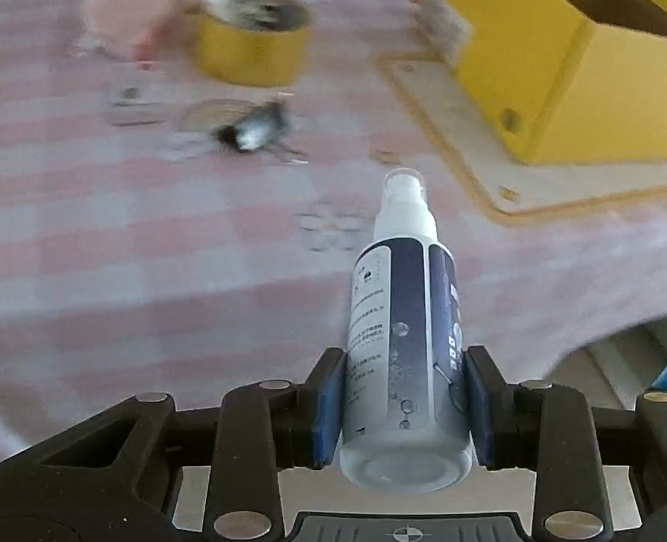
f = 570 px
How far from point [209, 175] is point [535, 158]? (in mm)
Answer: 223
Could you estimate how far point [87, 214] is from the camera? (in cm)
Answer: 28.2
